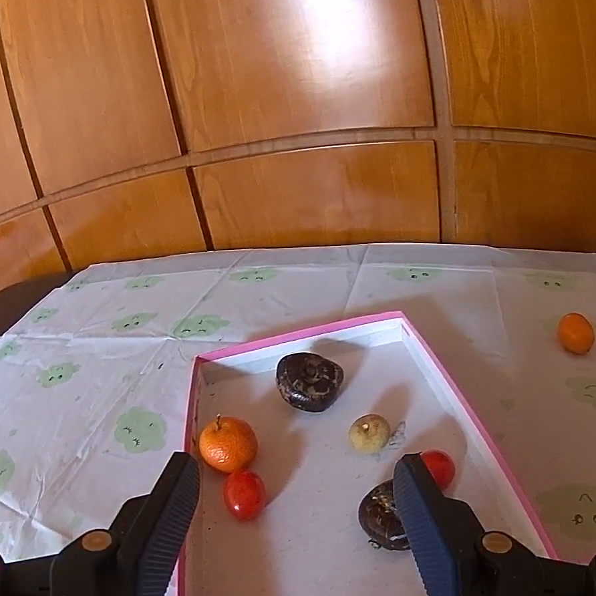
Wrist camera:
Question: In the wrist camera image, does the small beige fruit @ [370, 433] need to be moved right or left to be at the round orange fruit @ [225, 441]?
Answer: Left.

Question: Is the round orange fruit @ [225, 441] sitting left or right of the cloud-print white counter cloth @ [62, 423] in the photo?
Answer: Right.

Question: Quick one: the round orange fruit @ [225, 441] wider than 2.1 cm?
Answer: Yes.

